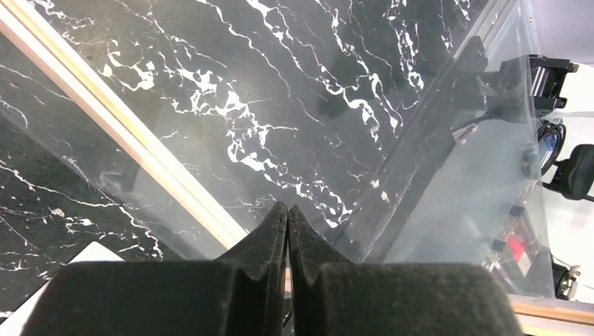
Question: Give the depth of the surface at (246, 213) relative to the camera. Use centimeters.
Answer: 34.9 centimeters

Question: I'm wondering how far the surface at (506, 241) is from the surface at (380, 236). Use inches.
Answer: 21.1 inches

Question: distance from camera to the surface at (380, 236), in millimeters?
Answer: 497 millimeters

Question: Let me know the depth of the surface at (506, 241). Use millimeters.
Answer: 803 millimeters

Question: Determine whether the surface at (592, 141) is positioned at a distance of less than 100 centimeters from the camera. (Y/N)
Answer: N

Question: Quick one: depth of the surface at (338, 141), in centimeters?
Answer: 40.3 centimeters

